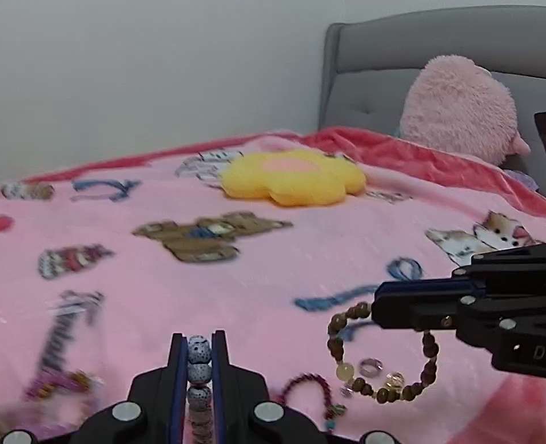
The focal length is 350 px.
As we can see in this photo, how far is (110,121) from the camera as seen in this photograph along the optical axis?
3.951 ft

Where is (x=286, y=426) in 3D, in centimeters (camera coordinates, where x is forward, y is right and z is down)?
(7.0, 0.5, 4.6)

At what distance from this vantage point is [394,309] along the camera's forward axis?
0.537ft

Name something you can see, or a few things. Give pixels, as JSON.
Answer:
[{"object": "brown bead bracelet", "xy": [386, 368]}]

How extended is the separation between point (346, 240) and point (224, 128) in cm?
107.1

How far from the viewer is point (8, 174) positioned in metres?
1.049

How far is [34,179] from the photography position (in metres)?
0.870

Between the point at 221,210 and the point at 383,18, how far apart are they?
4.248 ft

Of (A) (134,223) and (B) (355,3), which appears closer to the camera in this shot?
(A) (134,223)

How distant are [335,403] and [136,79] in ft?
4.319

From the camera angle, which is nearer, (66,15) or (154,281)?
(154,281)

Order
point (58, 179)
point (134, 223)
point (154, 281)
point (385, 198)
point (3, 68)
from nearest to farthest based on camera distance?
point (154, 281)
point (134, 223)
point (385, 198)
point (58, 179)
point (3, 68)

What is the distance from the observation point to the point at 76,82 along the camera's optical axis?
109.5cm

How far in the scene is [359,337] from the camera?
31.8 cm

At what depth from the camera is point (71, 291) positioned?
0.360 m

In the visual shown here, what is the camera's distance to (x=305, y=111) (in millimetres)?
1627

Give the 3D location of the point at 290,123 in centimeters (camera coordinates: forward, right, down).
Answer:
(160.5, 9.3, -45.7)

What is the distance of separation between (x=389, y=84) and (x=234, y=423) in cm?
142.8
